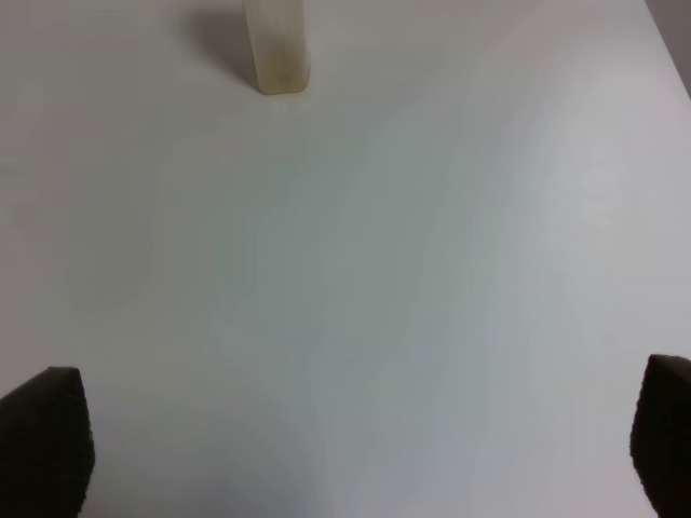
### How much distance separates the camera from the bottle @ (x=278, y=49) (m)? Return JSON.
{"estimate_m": 0.424}

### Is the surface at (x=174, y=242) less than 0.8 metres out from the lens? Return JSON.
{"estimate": true}

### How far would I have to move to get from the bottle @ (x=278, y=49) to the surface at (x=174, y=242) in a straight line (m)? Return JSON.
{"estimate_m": 0.143}

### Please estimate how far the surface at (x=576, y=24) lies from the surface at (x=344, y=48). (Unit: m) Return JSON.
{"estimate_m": 0.188}

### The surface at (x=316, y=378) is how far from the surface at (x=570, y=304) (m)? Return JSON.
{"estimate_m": 0.148}

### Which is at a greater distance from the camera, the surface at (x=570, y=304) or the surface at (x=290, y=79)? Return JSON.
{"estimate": "surface at (x=290, y=79)"}

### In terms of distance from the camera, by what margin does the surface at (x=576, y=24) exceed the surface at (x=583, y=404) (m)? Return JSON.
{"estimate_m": 0.192}

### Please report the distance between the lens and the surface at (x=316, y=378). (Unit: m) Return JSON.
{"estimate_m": 0.336}

